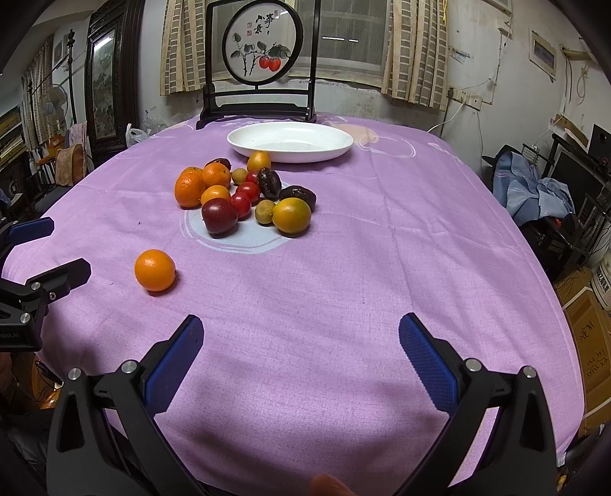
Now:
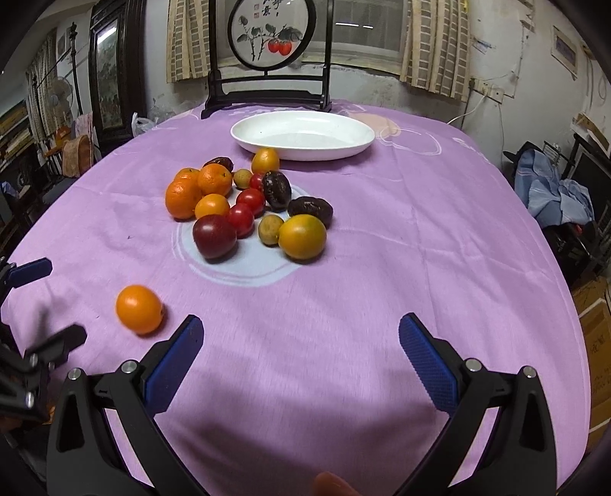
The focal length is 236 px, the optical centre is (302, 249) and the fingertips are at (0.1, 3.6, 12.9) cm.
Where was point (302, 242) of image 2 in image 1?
[290, 219]
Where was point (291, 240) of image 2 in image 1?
[282, 216]
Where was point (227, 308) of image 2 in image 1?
[230, 268]
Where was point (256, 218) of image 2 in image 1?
[253, 206]
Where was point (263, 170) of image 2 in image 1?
[257, 169]
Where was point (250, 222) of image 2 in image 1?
[248, 208]
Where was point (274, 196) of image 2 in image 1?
[267, 187]
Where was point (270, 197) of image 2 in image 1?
[264, 188]
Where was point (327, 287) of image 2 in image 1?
[312, 253]
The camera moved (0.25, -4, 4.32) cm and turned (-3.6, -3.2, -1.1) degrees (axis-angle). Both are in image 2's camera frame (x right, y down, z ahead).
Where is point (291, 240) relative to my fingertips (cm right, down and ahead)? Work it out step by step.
Same point in image 1: (282, 216)
Lens distortion: small
Without the rotation = (282, 216) rotated by (3.6, 3.2, 1.1) degrees = (296, 201)
Shift in y = 201 - 240 = -39 px
Pixels from centre = 201 - 249 = -48 px
Depth = (focal length × move down - pixels from centre × move ahead) / shift = (236 × (-4) - (-48) × 4.32) / (-39) = (-944 - (-207.36)) / (-39) = -736.64 / (-39) = 18.9 cm
Right of the camera = (x - centre x) × depth / focal length = (291 - 302) × 18.9 / 236 = -0.9 cm
Down from the camera = (y - centre y) × depth / focal length = (240 - 249) × 18.9 / 236 = -0.7 cm
Offset = (right, down, depth) - fingertips = (-0.9, -0.7, 18.9) - (0.1, 3.6, 12.9) = (-1.0, -4.3, 6.0) cm
Is that point where the fingertips would close? no
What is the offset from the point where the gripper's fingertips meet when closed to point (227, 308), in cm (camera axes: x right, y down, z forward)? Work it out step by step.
Same point in image 1: (230, 268)
Lens distortion: small
Without the rotation = (230, 268) rotated by (3.6, 3.2, 1.1) degrees = (244, 252)
Shift in y = 252 - 308 = -56 px
Pixels from centre = 252 - 249 = 3 px
Depth = (focal length × move down - pixels from centre × move ahead) / shift = (236 × (-4) - 3 × 4.32) / (-56) = (-944 - 12.96) / (-56) = -956.96 / (-56) = 17.1 cm
Right of the camera ≈ -5.8 cm
Down from the camera ≈ 4.5 cm
Offset = (right, down, depth) - fingertips = (-5.8, 4.5, 17.1) - (0.1, 3.6, 12.9) = (-5.9, 0.9, 4.2) cm
Is that point where the fingertips would close? no
